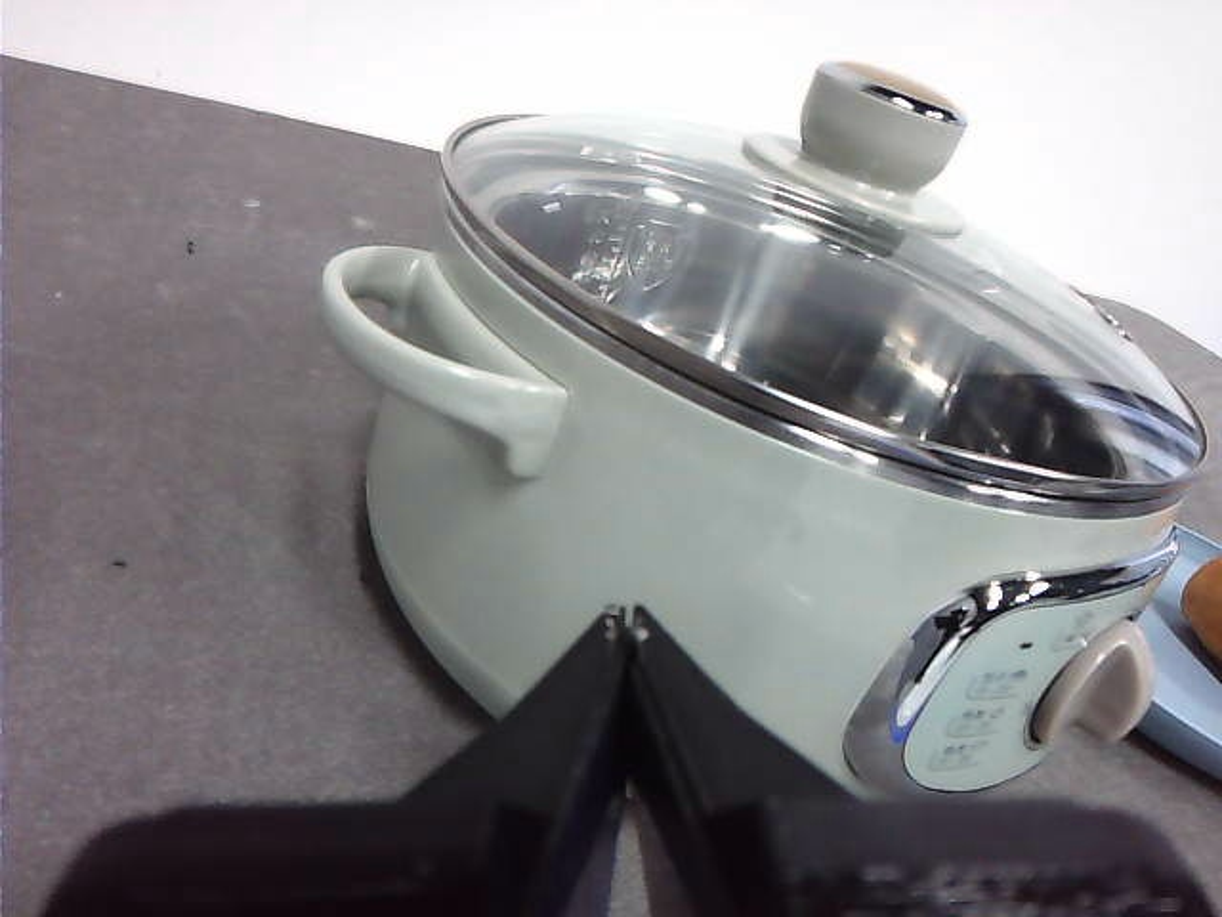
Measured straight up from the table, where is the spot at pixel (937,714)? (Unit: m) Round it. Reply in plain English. It's 0.08 m up.
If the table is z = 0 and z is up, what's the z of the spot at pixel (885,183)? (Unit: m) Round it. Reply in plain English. Its height is 0.17 m.
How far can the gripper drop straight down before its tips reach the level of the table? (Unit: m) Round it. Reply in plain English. The drop is 0.12 m.
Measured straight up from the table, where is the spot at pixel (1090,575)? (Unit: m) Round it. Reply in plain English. It's 0.12 m up.
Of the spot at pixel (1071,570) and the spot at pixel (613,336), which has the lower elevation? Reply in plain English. The spot at pixel (1071,570) is lower.
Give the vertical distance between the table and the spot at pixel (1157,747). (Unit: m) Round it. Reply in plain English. Its height is 0.00 m.
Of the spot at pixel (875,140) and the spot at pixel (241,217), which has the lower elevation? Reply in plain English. The spot at pixel (241,217) is lower.
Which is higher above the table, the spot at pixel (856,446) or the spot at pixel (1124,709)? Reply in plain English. The spot at pixel (856,446) is higher.
